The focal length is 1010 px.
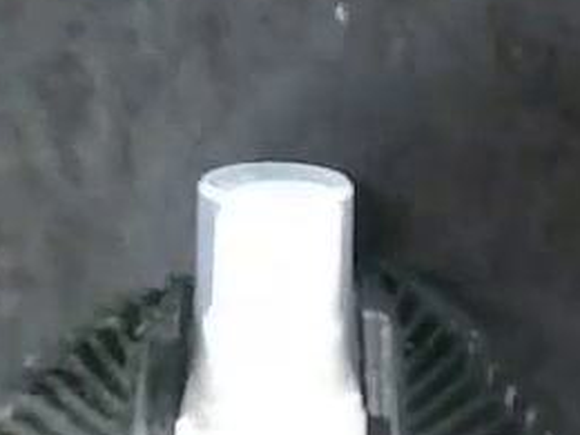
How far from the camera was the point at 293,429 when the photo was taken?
119 millimetres

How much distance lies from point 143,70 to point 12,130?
0.069 feet

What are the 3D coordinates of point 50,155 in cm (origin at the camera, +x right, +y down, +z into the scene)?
(-3.2, -0.8, 13.8)

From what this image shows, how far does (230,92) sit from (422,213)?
2.9 cm

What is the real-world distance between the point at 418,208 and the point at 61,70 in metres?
0.050

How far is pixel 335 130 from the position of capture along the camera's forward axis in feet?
0.420

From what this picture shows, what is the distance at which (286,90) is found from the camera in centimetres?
12.7

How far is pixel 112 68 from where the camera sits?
0.132m

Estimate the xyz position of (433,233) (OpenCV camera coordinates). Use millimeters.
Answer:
(19, 2, 131)

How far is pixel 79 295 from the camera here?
0.146m

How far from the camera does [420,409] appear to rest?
10.6 cm

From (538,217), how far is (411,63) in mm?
25

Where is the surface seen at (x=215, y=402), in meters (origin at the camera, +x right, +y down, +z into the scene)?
(-0.009, 0.021, 0.119)

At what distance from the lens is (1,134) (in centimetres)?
13.9

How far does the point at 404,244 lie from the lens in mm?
133

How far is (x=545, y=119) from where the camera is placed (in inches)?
4.79
